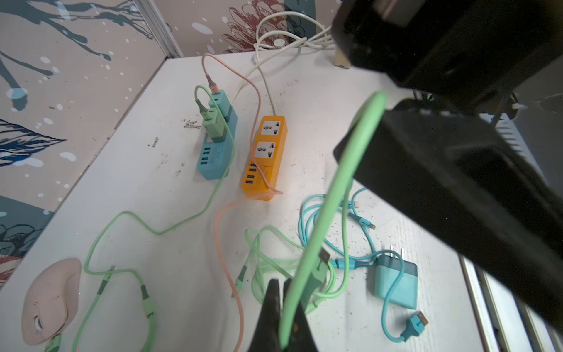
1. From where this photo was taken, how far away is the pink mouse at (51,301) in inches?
11.0 inches.
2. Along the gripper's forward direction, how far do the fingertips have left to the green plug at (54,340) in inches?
3.3 inches.
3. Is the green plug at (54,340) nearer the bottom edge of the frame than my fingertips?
Yes.
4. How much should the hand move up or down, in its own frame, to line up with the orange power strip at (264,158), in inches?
1.9 inches down.
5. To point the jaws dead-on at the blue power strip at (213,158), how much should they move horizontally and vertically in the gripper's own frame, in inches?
4.8 inches left, 2.2 inches down.
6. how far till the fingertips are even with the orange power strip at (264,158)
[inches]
10.0 inches.
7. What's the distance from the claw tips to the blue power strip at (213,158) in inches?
12.0 inches.
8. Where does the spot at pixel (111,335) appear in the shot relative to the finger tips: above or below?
Below.
